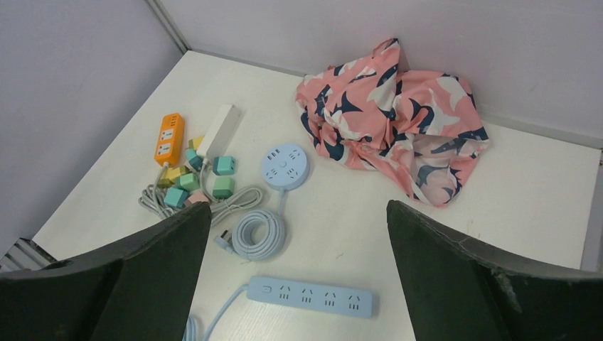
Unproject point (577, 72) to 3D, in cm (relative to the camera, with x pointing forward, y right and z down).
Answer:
(51.2, 46.6, -16.7)

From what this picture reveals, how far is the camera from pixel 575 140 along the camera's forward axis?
60.4 centimetres

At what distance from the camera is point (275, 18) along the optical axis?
0.731m

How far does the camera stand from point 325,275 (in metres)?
0.585

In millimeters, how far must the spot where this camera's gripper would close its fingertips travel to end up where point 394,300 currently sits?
474

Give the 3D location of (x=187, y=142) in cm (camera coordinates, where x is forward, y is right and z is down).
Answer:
(81.9, -30.0, -7.8)

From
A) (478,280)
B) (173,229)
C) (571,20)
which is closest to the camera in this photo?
(478,280)

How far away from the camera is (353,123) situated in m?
0.632

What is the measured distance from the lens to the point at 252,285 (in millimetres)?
579

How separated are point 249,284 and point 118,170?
516 millimetres

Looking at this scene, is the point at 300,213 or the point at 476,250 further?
the point at 300,213

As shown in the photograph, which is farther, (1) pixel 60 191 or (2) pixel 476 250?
(1) pixel 60 191

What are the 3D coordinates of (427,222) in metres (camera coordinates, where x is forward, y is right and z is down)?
(0.109, 0.045, 0.018)

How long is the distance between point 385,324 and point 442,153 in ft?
1.157

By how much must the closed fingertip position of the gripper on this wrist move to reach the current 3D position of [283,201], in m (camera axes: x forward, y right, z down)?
(0.529, -0.035, 0.049)

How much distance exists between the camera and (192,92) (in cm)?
91.0

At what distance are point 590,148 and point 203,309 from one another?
0.816 m

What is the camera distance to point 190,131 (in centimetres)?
83.9

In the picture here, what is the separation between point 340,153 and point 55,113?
73.2 cm

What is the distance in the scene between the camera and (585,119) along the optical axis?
1.893ft

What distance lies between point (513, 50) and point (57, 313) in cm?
67.7

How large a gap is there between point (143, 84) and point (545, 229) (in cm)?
108.3

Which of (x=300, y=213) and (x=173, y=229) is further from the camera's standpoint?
(x=300, y=213)

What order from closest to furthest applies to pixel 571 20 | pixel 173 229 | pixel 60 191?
pixel 173 229 < pixel 571 20 < pixel 60 191

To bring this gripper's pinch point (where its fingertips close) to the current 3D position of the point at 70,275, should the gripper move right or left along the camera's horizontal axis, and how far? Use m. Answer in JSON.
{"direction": "left", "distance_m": 0.045}

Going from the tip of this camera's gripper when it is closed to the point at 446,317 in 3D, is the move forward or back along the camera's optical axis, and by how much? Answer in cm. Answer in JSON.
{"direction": "back", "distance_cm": 6.1}

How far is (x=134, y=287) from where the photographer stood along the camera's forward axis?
0.083m
